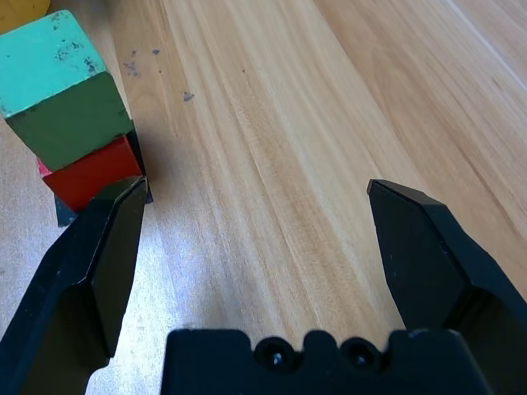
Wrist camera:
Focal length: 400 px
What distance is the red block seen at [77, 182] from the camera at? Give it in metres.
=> roughly 0.180 m
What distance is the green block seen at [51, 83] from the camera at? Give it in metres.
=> roughly 0.142 m
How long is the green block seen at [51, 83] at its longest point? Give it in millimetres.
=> roughly 56 mm
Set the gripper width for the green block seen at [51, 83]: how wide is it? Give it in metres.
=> roughly 0.039 m
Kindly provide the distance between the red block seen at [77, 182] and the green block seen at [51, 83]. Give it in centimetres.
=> roughly 5.3 cm
